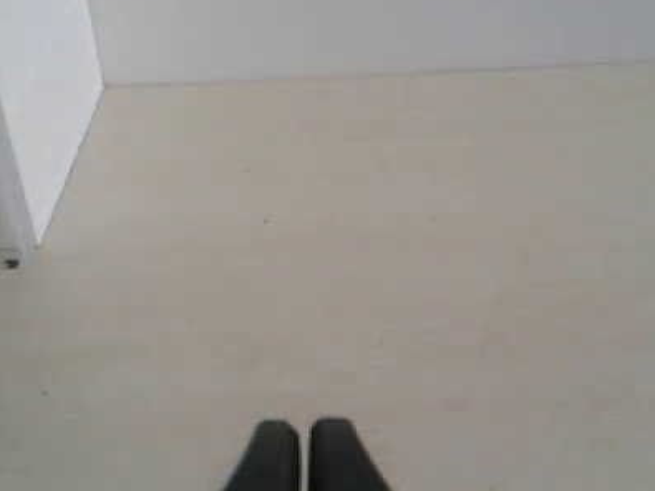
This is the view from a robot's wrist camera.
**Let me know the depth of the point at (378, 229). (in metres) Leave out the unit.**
0.487

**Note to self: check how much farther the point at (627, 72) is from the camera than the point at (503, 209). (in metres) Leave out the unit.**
0.165

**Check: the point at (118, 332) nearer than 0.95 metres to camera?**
yes

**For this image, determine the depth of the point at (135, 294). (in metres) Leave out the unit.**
0.441

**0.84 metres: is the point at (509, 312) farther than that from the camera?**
no

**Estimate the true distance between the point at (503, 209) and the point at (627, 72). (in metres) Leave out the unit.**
0.243

